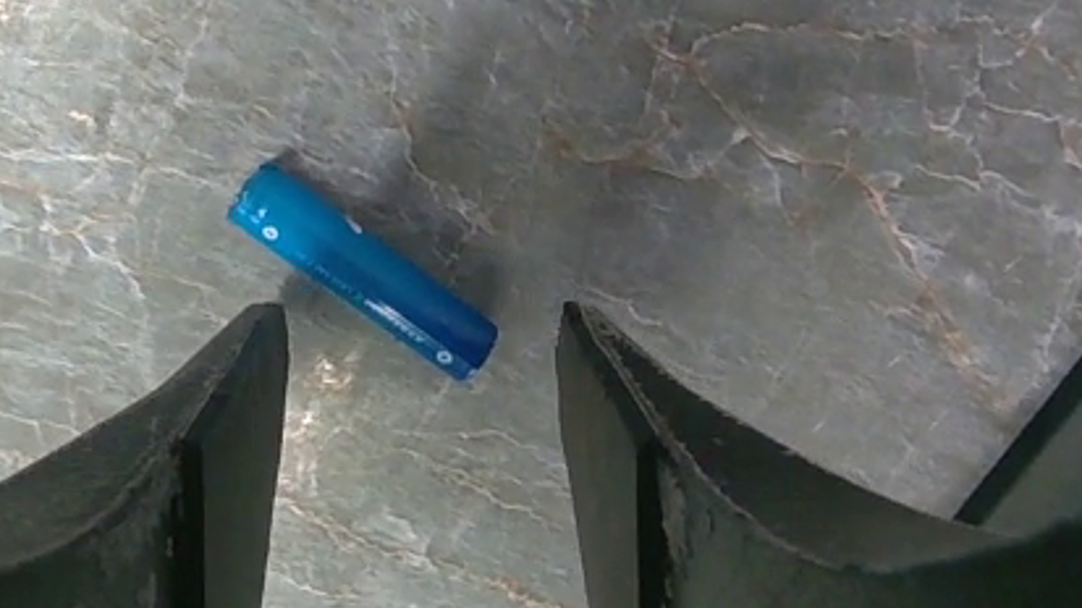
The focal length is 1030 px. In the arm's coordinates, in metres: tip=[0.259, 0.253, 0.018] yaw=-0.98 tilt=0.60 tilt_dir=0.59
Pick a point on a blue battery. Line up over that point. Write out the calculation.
Blue battery: pixel (276, 208)
Going straight down, the gripper lands at: (417, 328)
Gap right in the image ~ -0.019 m
Gap up in the image ~ 0.019 m
Image right, in the arm's axes = (cos(yaw), sin(yaw)) = (cos(-0.98), sin(-0.98)) = (0.557, -0.830)
Image up, in the arm's axes = (-sin(yaw), cos(yaw)) = (0.830, 0.557)
Move = gap right * image right + gap up * image up = -0.019 * (0.557, -0.830) + 0.019 * (0.830, 0.557) = (0.005, 0.026) m
Goal = tip + move = (0.259, 0.253) + (0.005, 0.026) = (0.264, 0.279) m
Distance to move = sqrt(0.005**2 + 0.026**2) = 0.026 m
Lined up already (within 0.02 m)? 0.026 >= 0.02, so no
